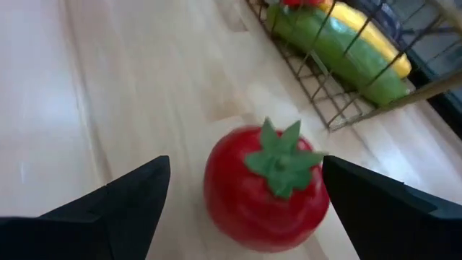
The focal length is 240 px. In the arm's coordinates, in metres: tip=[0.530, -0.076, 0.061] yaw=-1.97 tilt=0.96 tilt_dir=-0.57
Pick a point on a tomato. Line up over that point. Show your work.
Tomato: pixel (266, 188)
Where the gripper would land: (251, 168)
Gap right in the picture ≈ 0.006 m
Gap up in the picture ≈ -0.009 m
Picture right, in the arm's axes = (cos(yaw), sin(yaw)) = (cos(-1.97), sin(-1.97)) = (-0.389, -0.921)
Picture up, in the arm's axes = (-sin(yaw), cos(yaw)) = (0.921, -0.389)
Move = gap right · picture right + gap up · picture up = 0.006 · (-0.389, -0.921) + (-0.009) · (0.921, -0.389) = (-0.011, -0.002) m
Target = tip + move = (0.530, -0.076) + (-0.011, -0.002) = (0.519, -0.078) m
Length of the move = √((-0.011)² + (-0.002)²) = 0.011 m
Lined up before the move (within 0.02 m)? 0.011 < 0.02, so yes
